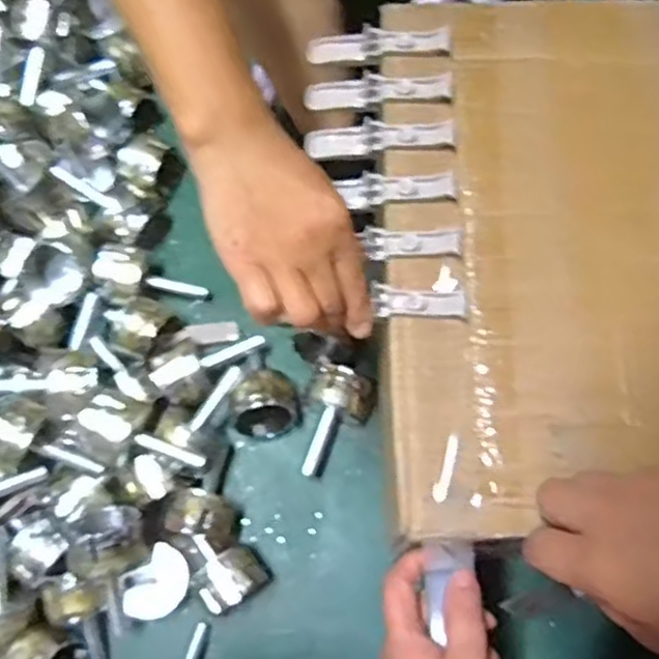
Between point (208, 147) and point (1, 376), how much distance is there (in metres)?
0.386

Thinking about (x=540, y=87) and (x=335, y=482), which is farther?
(x=335, y=482)

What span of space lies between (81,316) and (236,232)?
0.387 m

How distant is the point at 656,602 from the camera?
0.309 m

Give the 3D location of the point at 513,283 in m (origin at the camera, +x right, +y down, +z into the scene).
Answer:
(0.117, -0.029, 0.461)

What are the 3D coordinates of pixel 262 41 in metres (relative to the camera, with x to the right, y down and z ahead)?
(-0.056, -0.242, 0.622)

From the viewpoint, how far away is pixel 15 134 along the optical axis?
77.0 cm

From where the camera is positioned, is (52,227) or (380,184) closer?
(380,184)

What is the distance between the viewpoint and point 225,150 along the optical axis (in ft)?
1.325

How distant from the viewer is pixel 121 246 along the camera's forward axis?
756mm

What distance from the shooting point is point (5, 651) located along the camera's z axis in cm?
65.0

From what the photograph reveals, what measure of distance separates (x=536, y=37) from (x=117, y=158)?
0.459m

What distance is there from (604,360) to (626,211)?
0.341ft

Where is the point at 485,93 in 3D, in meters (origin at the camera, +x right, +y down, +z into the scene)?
(0.108, -0.163, 0.500)

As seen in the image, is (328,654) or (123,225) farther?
(123,225)

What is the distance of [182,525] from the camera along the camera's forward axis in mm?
658

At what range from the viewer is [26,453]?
0.679 meters

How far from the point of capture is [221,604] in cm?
64.6

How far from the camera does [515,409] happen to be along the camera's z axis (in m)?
0.431

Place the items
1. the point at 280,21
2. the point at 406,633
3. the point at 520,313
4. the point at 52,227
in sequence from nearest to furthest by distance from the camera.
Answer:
the point at 406,633 → the point at 520,313 → the point at 280,21 → the point at 52,227

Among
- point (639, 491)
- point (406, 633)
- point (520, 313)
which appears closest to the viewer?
point (639, 491)

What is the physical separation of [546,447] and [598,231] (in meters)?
0.148

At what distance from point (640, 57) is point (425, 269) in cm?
22.6
